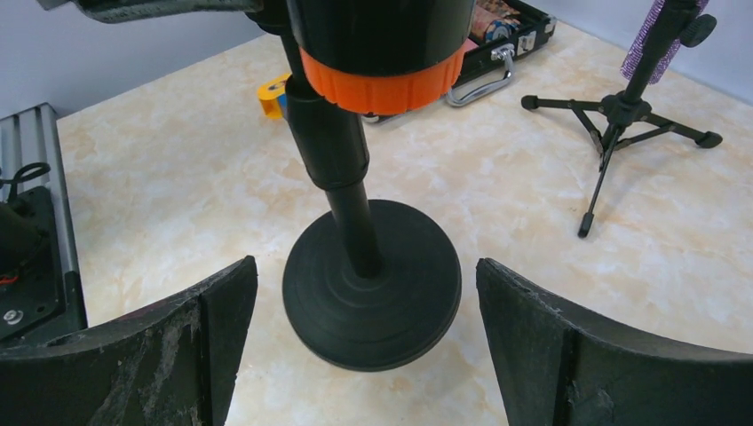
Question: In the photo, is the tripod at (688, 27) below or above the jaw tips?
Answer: above

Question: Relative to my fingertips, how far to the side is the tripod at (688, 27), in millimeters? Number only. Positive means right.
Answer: 232

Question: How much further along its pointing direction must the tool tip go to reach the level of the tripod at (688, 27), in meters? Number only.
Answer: 0.20

